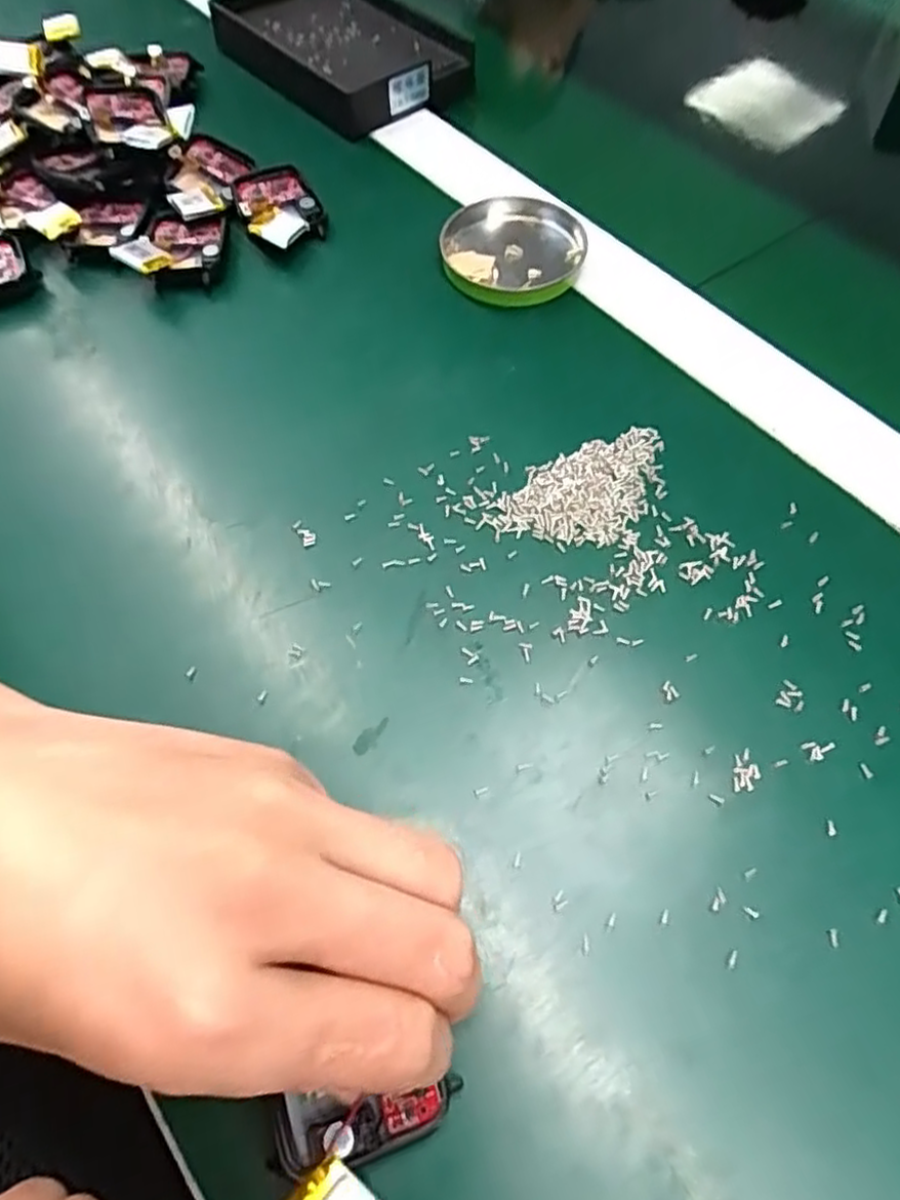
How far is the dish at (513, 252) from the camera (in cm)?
33.9
